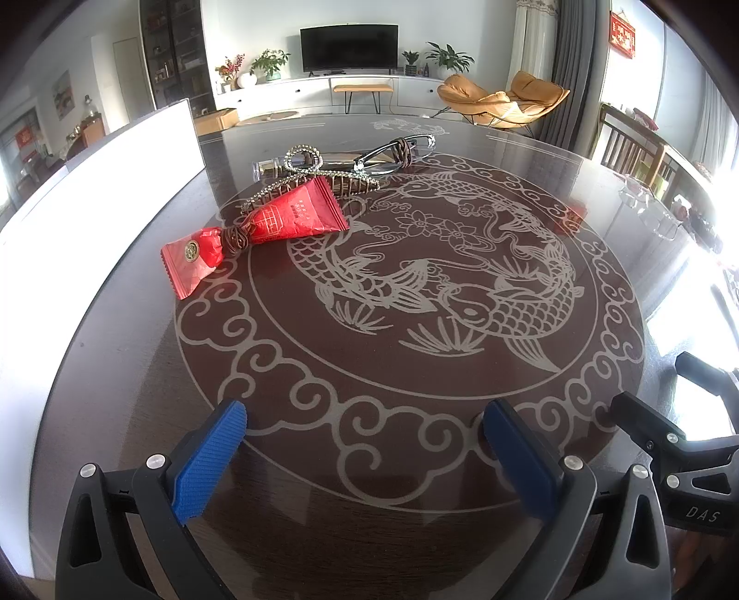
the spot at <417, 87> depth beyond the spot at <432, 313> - 171cm
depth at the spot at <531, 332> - 14cm
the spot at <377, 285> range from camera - 15cm
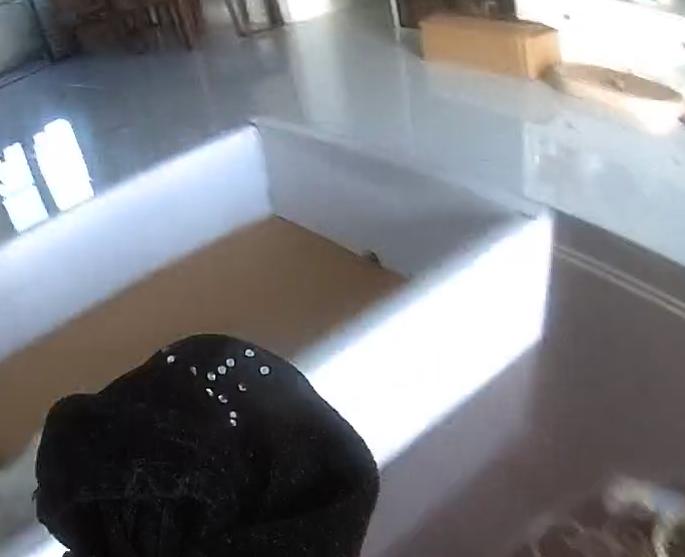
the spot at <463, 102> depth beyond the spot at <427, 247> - 209cm
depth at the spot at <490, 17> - 291cm
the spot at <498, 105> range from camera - 249cm
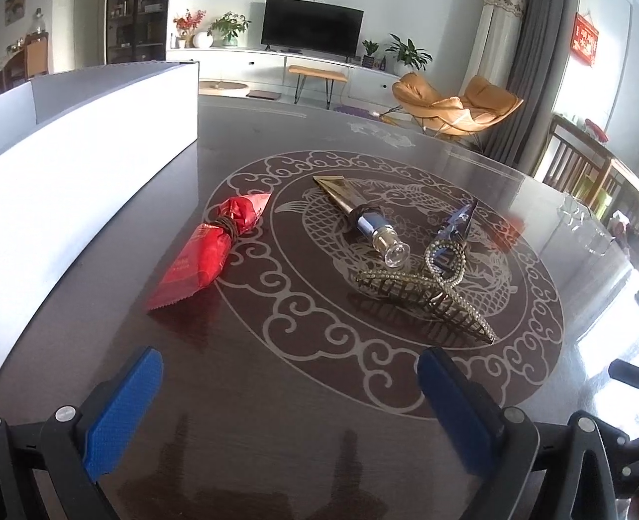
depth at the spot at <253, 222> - 21cm
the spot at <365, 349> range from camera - 17cm
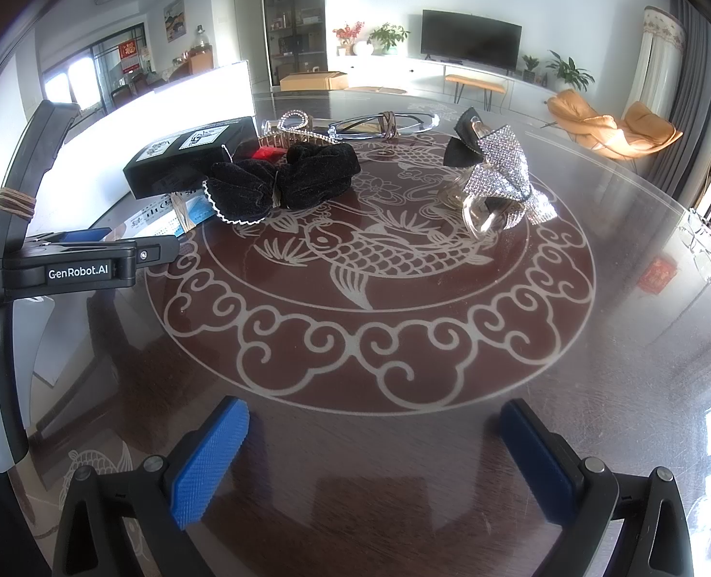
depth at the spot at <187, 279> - 17cm
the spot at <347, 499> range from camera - 9cm
